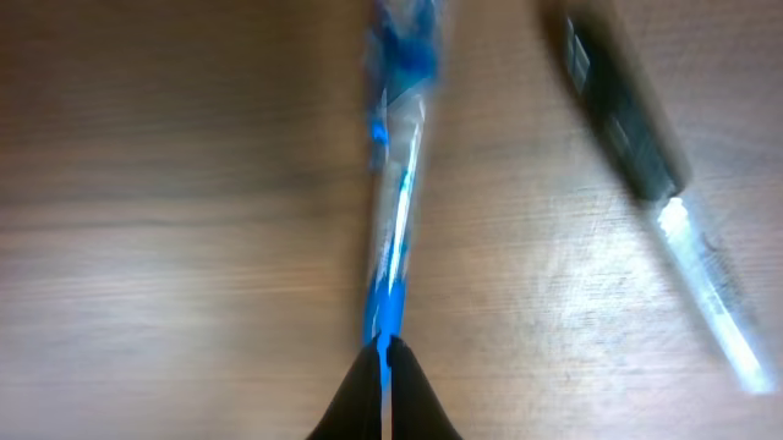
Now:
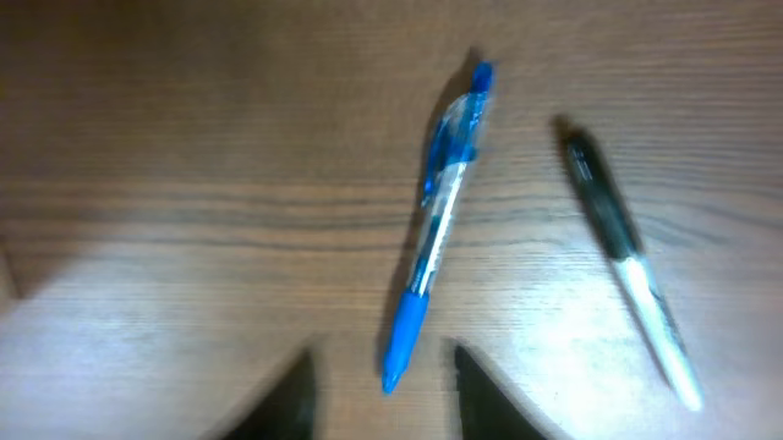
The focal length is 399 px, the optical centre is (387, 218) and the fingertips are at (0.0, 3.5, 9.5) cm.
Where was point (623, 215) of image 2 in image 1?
[655, 134]
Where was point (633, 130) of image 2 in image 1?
out of view
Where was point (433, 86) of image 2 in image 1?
out of view
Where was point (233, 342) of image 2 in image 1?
[162, 343]
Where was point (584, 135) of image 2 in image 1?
[588, 7]
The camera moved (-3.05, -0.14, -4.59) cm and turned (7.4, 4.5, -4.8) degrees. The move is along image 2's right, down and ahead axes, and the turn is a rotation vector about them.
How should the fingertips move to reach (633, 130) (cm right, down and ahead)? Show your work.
Same point in image 1: out of view, so can't triangulate
Depth ≈ 14.5 cm
Right of the camera = (x − centre x) × depth ÷ focal length = (633 − 387) × 14.5 ÷ 399 = 8.9 cm
Down from the camera = (y − centre y) × depth ÷ focal length = (130 − 218) × 14.5 ÷ 399 = -3.2 cm
Offset = (right, down, depth) − fingertips = (8.9, -3.2, 14.5) − (0.0, 3.5, 9.5) = (8.9, -6.7, 5.0) cm
Between the fingers? no
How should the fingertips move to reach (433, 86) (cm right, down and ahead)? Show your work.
Same point in image 1: out of view, so can't triangulate
Depth ≈ 14.4 cm
Right of the camera = (x − centre x) × depth ÷ focal length = (433 − 387) × 14.4 ÷ 399 = 1.7 cm
Down from the camera = (y − centre y) × depth ÷ focal length = (86 − 218) × 14.4 ÷ 399 = -4.8 cm
Offset = (right, down, depth) − fingertips = (1.7, -4.8, 14.4) − (0.0, 3.5, 9.5) = (1.7, -8.3, 4.9) cm
Between the fingers? no
